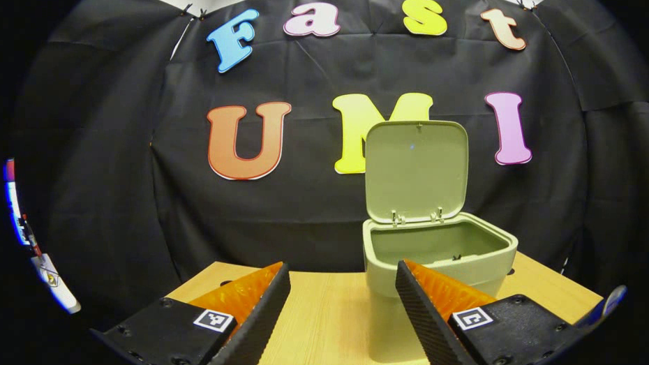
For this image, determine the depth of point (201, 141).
65.6 centimeters

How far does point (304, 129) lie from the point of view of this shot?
64.9 centimeters

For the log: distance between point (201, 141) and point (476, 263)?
78.3 centimeters

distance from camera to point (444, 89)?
61.0 centimeters

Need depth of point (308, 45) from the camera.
64.1 centimeters

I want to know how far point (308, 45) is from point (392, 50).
29.5 centimeters

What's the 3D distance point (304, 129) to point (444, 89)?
49.1 centimeters

